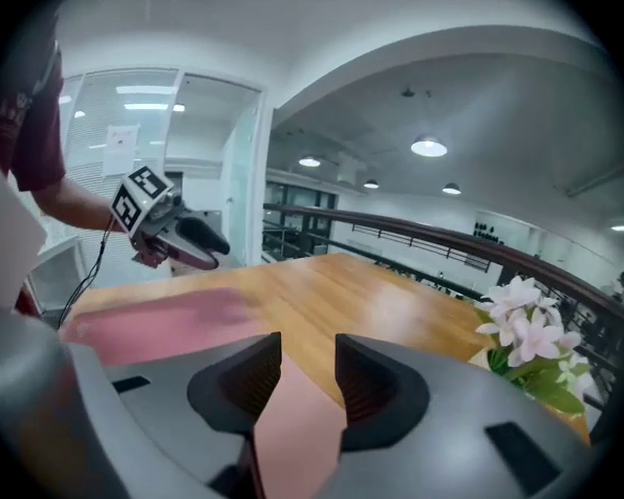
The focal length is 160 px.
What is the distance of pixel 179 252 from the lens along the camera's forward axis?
0.19 m

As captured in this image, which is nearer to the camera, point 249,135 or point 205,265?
point 205,265

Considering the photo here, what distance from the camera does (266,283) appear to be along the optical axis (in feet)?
1.38

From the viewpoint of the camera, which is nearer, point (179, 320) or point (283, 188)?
point (179, 320)

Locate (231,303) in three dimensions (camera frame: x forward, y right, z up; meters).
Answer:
(0.311, -0.176, -0.117)

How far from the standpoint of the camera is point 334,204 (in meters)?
7.79

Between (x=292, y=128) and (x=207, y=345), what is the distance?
5.33m

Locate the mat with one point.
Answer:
[284,427]

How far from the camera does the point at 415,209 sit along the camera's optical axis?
18.976ft

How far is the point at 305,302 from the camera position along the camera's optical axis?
14.22 inches

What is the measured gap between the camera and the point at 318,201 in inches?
286.01

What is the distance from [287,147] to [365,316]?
5.66 metres

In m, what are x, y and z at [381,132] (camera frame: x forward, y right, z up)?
(3.537, 1.857, 3.147)

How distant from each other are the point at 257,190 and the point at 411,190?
19.317 ft

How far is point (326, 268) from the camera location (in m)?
0.59

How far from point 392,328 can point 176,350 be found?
40.3cm

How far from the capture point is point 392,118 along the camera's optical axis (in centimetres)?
290.3

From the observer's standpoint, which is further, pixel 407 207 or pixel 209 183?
pixel 407 207
